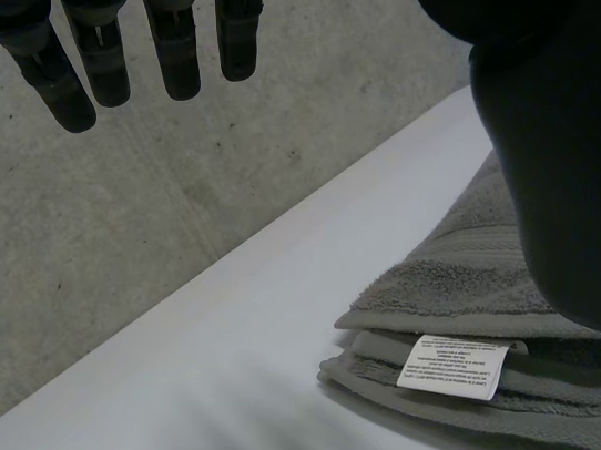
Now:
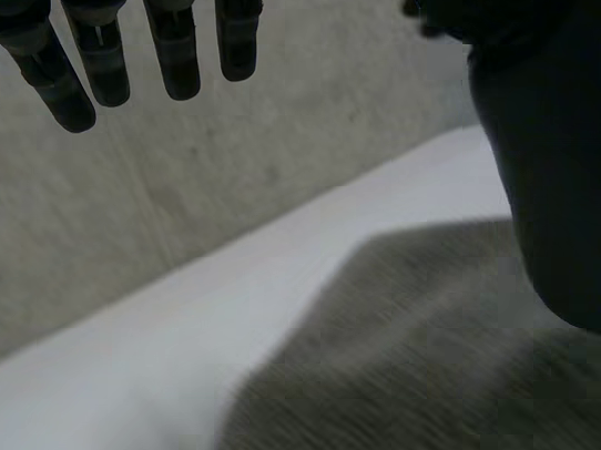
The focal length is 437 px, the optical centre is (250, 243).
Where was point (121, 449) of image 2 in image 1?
[210, 420]
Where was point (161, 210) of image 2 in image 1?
[196, 205]
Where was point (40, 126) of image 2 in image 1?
[77, 143]
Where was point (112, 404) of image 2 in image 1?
[191, 384]
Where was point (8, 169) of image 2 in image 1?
[54, 187]
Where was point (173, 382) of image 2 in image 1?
[243, 359]
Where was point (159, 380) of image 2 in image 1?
[229, 359]
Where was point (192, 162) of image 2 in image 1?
[218, 155]
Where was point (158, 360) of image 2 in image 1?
[223, 342]
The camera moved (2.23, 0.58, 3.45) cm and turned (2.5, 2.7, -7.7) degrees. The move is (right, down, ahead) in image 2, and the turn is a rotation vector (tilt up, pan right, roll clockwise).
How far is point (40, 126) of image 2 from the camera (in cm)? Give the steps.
In image 1: (77, 143)
Lens distortion: small
Without the rotation = (77, 143) rotated by (-2.5, -2.7, 7.7) degrees = (69, 137)
Disparity in x = 69 - 40 = 29 px
Pixels from centre = 69 - 250 = -181 px
Depth = (focal length * move right - pixels from centre * move ahead) / disparity = (437 * 2.23 - (-181) * 3.45) / 29 = (974.51 - (-624.45)) / 29 = 1598.96 / 29 = 55.1 cm
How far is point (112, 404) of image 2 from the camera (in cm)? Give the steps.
In image 1: (191, 384)
Lens distortion: small
Without the rotation = (191, 384) rotated by (-2.5, -2.7, 7.7) degrees = (149, 396)
Disparity in x = 149 - 112 = 37 px
Pixels from centre = 149 - 250 = -101 px
Depth = (focal length * move right - pixels from centre * move ahead) / disparity = (437 * 2.23 - (-101) * 3.45) / 37 = (974.51 - (-348.45)) / 37 = 1322.96 / 37 = 35.8 cm
